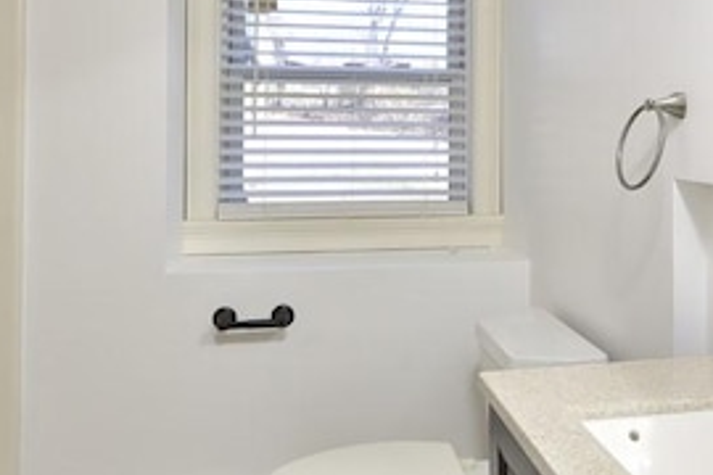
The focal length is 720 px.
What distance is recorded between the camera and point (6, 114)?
2055 millimetres

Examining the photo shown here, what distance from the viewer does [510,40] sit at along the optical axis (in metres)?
2.30

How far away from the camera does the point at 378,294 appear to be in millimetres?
2262

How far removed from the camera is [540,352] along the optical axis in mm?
1670

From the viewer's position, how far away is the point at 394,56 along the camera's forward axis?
8.04 ft

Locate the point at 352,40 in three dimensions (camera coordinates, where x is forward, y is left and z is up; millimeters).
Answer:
(2439, 8, 690)

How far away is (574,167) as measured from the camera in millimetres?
1803

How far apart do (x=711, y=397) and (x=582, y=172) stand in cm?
81

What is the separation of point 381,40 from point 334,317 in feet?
3.11

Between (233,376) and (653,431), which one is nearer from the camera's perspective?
(653,431)

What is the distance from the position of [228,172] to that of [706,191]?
1599 mm

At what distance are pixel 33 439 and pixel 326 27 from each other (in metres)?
1.47

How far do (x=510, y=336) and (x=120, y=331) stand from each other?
3.64 feet

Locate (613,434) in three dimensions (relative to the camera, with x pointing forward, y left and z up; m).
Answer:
(1.02, -0.37, -0.27)

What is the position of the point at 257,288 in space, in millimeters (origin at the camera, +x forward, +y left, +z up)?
(2228, 272, -132)

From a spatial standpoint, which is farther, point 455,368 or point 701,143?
point 455,368

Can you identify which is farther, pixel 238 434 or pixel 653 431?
pixel 238 434

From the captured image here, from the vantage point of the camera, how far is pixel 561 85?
184 cm

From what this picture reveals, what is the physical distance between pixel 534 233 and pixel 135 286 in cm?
116

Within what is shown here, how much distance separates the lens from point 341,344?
228 centimetres

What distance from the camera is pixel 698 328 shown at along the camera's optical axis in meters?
1.36
